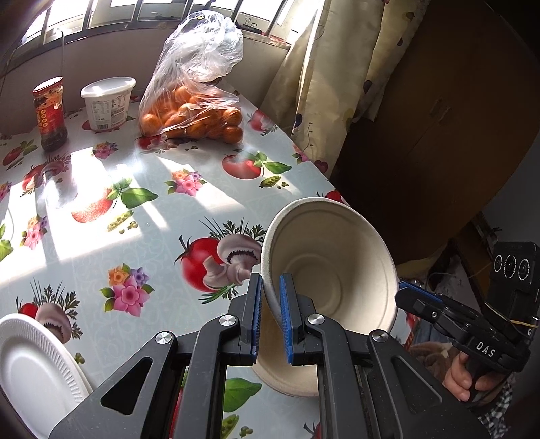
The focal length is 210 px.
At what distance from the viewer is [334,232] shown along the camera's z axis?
0.605 feet

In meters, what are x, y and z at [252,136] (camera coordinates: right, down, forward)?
(-0.034, -0.190, 0.409)

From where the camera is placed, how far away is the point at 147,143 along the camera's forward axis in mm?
299

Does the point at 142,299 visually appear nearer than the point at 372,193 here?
Yes

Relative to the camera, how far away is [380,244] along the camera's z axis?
17.2 cm

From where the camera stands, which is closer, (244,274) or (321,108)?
(244,274)

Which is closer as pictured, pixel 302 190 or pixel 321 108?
pixel 302 190

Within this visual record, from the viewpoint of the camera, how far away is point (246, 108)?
0.436 m

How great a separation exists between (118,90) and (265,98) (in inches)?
20.48

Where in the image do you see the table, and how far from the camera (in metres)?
[101,216], 0.195 metres

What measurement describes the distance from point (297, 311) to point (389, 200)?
0.966m

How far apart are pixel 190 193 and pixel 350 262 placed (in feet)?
0.713

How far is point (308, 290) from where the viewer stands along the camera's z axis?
0.581ft

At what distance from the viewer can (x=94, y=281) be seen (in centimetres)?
15.3

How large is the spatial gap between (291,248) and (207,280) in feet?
0.328

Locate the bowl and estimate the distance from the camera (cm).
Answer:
[330, 256], 19.0 cm

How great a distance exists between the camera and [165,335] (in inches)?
2.62

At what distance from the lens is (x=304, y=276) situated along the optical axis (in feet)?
0.591

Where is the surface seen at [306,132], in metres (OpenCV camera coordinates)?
(0.102, -0.251, 0.510)
